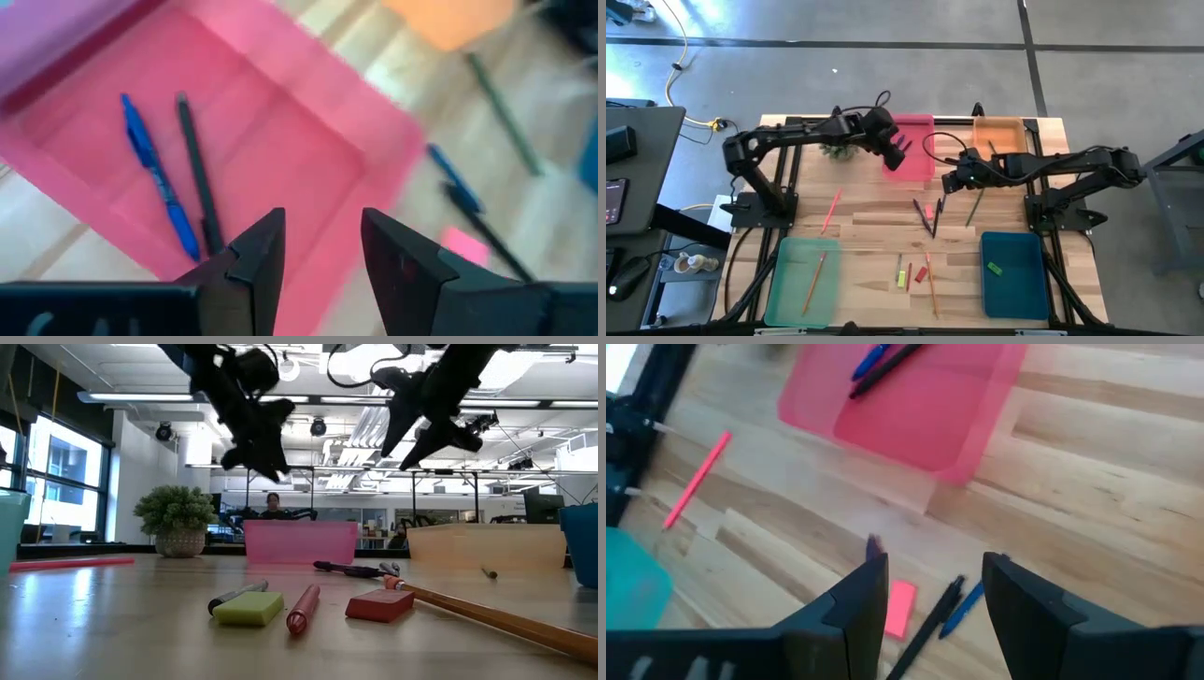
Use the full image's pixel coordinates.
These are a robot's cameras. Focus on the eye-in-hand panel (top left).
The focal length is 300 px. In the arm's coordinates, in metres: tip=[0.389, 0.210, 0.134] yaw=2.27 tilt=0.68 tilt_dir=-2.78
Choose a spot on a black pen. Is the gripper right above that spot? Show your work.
Black pen: at (195, 173)
Going straight down, the gripper lands at: (268, 244)
Error right in the image ≈ -0.061 m
Error up in the image ≈ 0.054 m
Image right, in the arm's axes = (cos(yaw), sin(yaw)) = (cos(2.27), sin(2.27)) = (-0.644, 0.765)
Image up, in the arm's axes = (-sin(yaw), cos(yaw)) = (-0.765, -0.644)
Move = error right * image right + error up * image up = -0.061 * (-0.644, 0.765) + 0.054 * (-0.765, -0.644) = (-0.002, -0.081) m
Target = tip + move = (0.389, 0.210) + (-0.002, -0.081) = (0.387, 0.129) m
Length of the move = sqrt((-0.002)^2 + (-0.081)^2) = 0.081 m
Lined up (within 0.02 m)? 0.081 >= 0.02, so no
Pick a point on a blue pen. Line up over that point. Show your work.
Blue pen: at (176, 216)
Going straight down, the gripper lands at: (268, 244)
Error right in the image ≈ -0.070 m
Error up in the image ≈ 0.019 m
Image right, in the arm's axes = (cos(yaw), sin(yaw)) = (cos(2.27), sin(2.27)) = (-0.644, 0.765)
Image up, in the arm's axes = (-sin(yaw), cos(yaw)) = (-0.765, -0.644)
Move = error right * image right + error up * image up = -0.070 * (-0.644, 0.765) + 0.019 * (-0.765, -0.644) = (0.031, -0.066) m
Target = tip + move = (0.389, 0.210) + (0.031, -0.066) = (0.420, 0.144) m
Length of the move = sqrt(0.031^2 + (-0.066)^2) = 0.073 m
Already lined up (within 0.02 m)? 0.073 >= 0.02, so no
